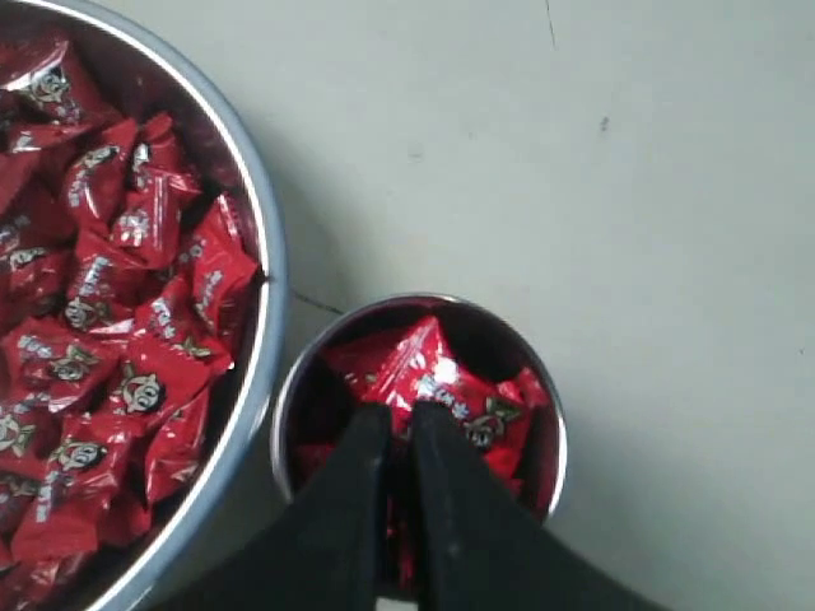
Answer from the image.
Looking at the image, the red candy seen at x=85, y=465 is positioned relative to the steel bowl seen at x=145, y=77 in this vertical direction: down.
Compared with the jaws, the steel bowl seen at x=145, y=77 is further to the left in the image.
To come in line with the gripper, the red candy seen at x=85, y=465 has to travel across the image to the right.
